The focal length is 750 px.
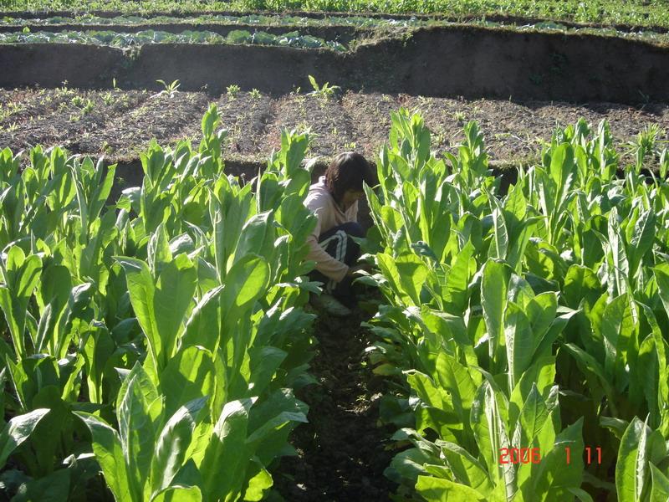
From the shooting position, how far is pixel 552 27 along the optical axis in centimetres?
1498

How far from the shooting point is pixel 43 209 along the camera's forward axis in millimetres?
3561

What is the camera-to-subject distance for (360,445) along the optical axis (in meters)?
3.40

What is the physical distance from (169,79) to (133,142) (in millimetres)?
4575

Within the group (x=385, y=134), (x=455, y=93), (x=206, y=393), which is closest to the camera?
(x=206, y=393)

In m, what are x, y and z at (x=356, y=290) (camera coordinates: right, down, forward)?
(0.15, 0.27, 5.16)

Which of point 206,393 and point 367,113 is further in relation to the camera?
point 367,113

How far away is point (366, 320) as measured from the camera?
481 centimetres

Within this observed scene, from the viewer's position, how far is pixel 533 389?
1.78m

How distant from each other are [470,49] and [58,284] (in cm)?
1113

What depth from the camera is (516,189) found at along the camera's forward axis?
10.1 feet

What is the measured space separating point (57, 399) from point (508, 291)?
135cm

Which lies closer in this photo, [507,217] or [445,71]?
[507,217]

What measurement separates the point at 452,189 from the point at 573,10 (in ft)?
65.5

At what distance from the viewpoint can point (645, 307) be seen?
2.04m

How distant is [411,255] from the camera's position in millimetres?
2791

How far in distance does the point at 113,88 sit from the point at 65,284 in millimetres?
9647

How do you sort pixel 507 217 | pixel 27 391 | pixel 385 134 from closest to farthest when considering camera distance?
pixel 27 391 < pixel 507 217 < pixel 385 134

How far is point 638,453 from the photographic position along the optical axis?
1773 mm

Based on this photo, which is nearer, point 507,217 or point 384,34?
point 507,217

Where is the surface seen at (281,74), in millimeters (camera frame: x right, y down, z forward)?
(-828, -2758, 11773)

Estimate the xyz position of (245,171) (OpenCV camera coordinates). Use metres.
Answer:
(-0.75, -0.66, 6.35)

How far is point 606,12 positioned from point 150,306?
21.9 meters
